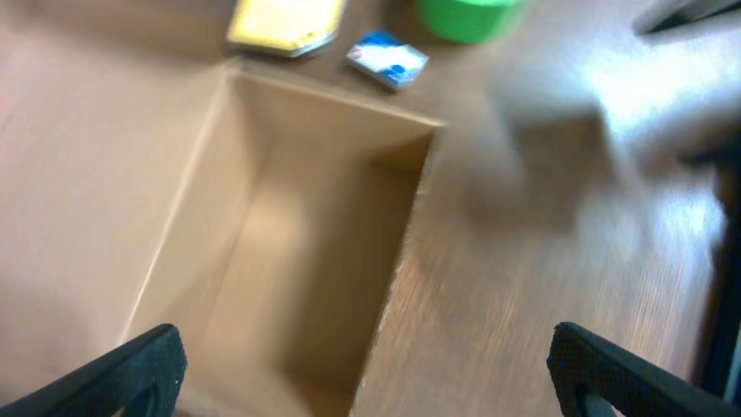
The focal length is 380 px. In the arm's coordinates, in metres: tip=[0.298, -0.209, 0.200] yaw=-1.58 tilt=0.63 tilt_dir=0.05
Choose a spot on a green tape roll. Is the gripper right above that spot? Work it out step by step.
Green tape roll: pixel (464, 21)
Going straight down, the gripper lands at: (379, 295)
Offset right in the picture: about 0.070 m
Offset up in the picture: about 0.227 m
Picture right, in the arm's axes = (cos(yaw), sin(yaw)) = (cos(-1.58), sin(-1.58)) = (-0.009, -1.000)
Picture up, in the arm's axes = (-sin(yaw), cos(yaw)) = (1.000, -0.009)
Move = offset right * picture right + offset up * picture up = 0.070 * (-0.009, -1.000) + 0.227 * (1.000, -0.009) = (0.226, -0.072) m
Target = tip + move = (0.298, -0.209) + (0.226, -0.072) = (0.524, -0.281) m
Distance to move = sqrt(0.226^2 + (-0.072)^2) = 0.237 m
Lined up (within 0.02 m)? 0.237 >= 0.02, so no
